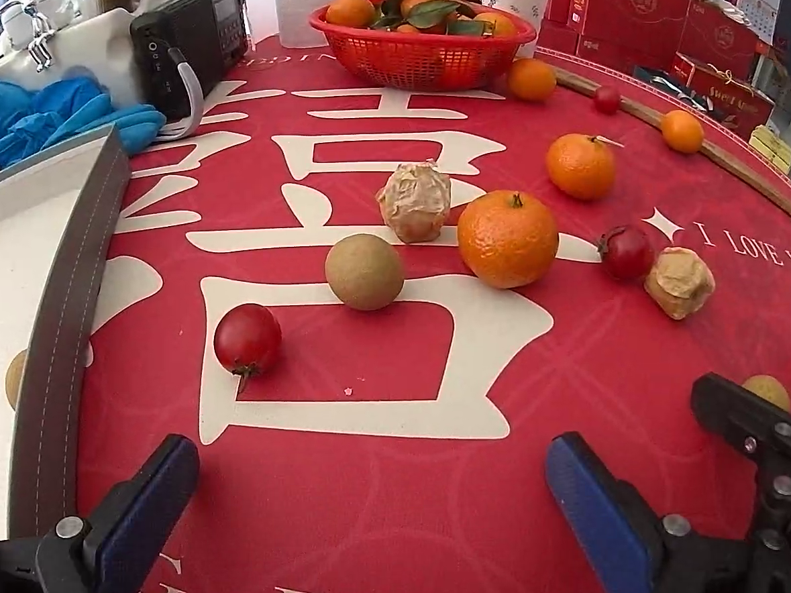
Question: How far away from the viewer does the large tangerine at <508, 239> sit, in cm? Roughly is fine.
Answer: about 13 centimeters

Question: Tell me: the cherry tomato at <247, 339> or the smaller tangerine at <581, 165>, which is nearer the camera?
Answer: the cherry tomato

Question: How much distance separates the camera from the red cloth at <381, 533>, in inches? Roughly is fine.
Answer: about 4 inches

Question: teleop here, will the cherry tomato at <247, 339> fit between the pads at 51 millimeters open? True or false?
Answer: true

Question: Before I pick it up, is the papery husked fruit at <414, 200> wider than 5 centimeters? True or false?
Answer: false

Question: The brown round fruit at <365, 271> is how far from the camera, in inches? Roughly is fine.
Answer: about 5 inches

